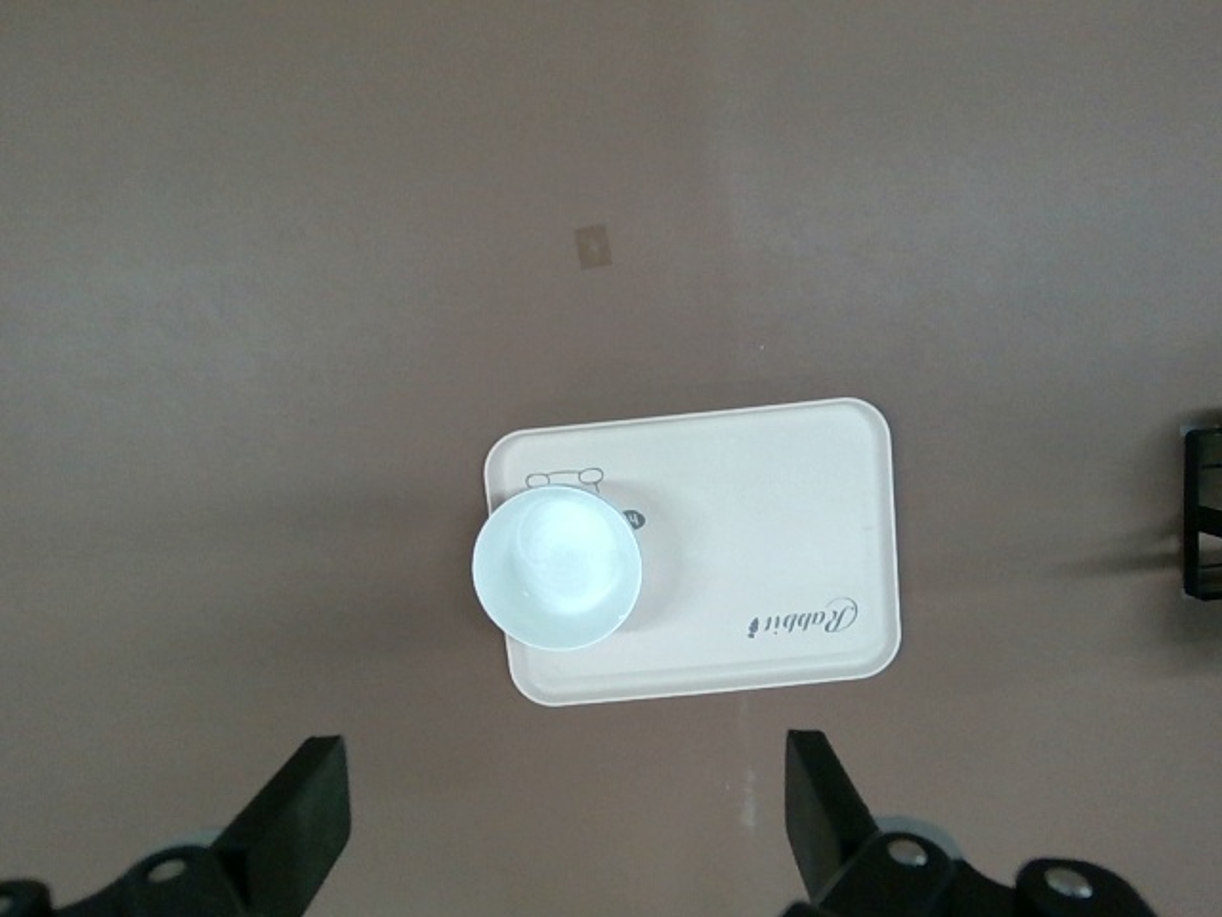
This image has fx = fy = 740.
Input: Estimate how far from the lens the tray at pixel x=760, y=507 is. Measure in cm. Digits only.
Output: 56.6
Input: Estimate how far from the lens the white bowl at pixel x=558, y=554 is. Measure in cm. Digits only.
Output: 56.1
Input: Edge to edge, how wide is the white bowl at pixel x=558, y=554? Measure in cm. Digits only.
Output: 11.9
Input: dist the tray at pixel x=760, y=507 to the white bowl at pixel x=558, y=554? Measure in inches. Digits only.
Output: 6.2
